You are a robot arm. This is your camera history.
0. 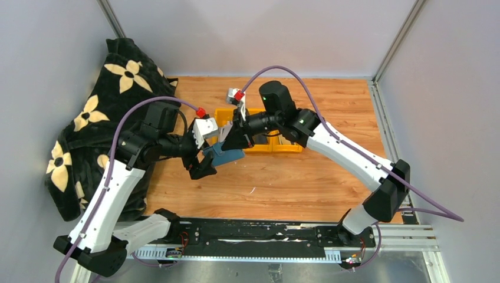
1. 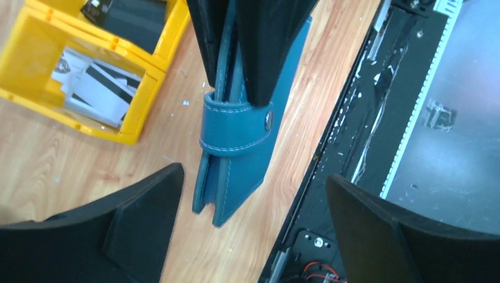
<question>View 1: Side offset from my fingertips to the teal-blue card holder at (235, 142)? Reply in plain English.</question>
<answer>0.6 cm left, more or less.</answer>
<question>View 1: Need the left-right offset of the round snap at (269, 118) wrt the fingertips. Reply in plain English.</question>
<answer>Estimate: 0.7 cm right.</answer>
